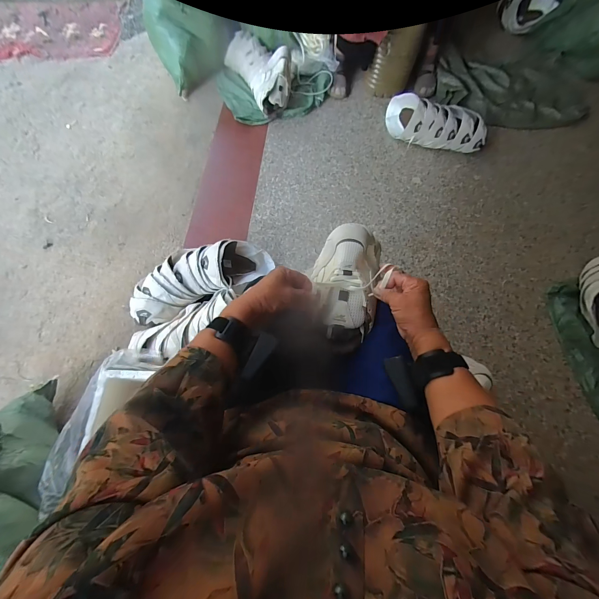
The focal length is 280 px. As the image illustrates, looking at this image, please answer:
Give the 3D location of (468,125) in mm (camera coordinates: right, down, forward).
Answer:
(666, -685, 1116)

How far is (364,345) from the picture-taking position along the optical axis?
0.49m

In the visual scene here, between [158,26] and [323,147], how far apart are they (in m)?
0.87

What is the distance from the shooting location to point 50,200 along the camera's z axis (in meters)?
1.16

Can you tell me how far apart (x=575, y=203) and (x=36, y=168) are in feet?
7.39

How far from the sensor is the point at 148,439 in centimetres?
26.0

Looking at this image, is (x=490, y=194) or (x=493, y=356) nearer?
(x=493, y=356)

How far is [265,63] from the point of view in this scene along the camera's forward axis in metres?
1.15

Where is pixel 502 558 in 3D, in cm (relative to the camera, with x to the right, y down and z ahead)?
(14.2, 18.2, 19.8)

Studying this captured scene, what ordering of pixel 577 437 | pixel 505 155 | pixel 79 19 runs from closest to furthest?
pixel 577 437, pixel 505 155, pixel 79 19

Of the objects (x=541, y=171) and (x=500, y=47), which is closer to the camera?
(x=541, y=171)

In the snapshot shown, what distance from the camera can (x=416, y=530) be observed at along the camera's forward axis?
21.3 cm

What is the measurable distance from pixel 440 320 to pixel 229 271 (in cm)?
70.9

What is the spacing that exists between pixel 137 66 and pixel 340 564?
6.996 feet

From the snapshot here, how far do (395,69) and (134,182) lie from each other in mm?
1224

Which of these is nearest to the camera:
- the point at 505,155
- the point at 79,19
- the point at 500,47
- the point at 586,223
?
the point at 586,223

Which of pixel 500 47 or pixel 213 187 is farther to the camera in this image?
pixel 500 47

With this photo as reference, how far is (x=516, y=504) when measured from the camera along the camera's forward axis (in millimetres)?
241

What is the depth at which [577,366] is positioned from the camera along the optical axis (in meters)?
0.88

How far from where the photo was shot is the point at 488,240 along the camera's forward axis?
1060 millimetres

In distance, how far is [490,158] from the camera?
3.912 feet

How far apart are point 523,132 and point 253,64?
121.0 centimetres

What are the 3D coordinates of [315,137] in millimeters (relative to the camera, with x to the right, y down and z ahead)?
(70, -696, 1214)
